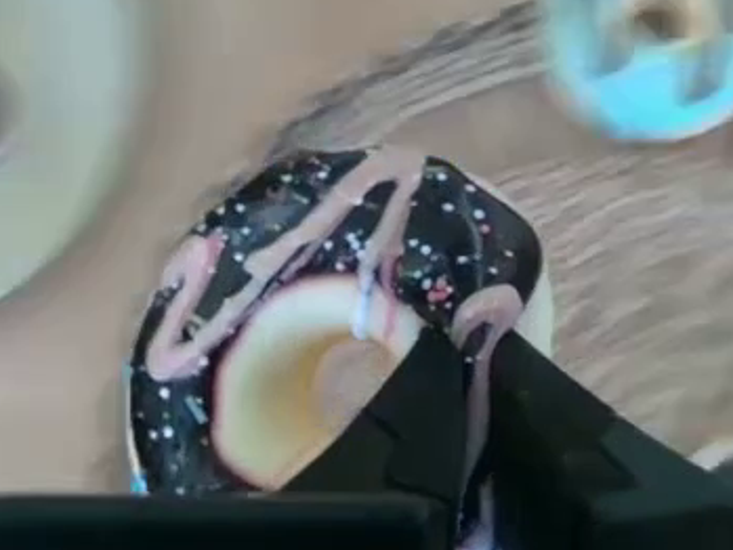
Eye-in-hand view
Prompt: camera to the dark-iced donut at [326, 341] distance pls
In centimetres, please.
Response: 10.8 centimetres.

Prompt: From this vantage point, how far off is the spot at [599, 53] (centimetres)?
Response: 22.5 centimetres.

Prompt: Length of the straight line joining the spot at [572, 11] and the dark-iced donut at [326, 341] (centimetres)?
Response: 17.6 centimetres.

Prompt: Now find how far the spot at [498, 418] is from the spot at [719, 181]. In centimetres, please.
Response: 20.1 centimetres.

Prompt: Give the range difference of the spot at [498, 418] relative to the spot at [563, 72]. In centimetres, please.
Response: -15.1 centimetres.

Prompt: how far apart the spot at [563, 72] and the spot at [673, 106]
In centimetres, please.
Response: 3.8 centimetres.

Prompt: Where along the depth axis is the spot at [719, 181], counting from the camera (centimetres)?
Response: 24.1 centimetres.

